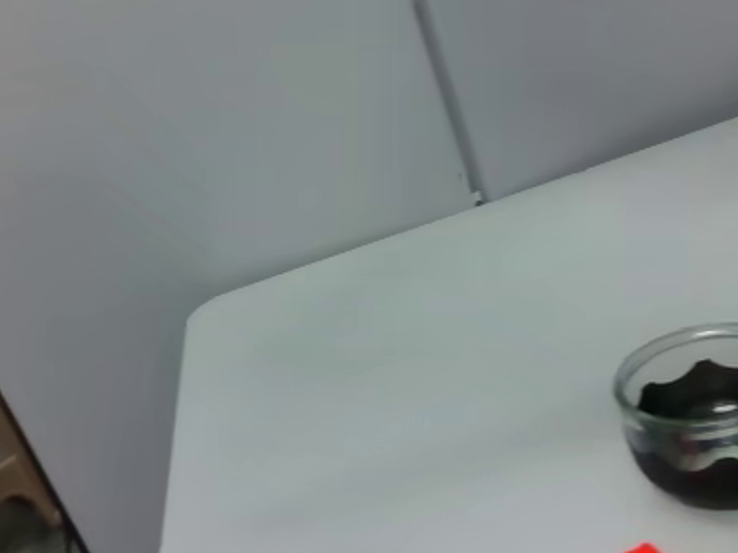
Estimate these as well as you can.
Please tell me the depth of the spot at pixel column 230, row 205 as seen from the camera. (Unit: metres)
0.830 m.
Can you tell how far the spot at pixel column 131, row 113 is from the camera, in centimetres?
79.5 cm.
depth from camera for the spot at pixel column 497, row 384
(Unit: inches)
24.6 in.
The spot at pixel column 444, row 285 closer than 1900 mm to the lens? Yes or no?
Yes.
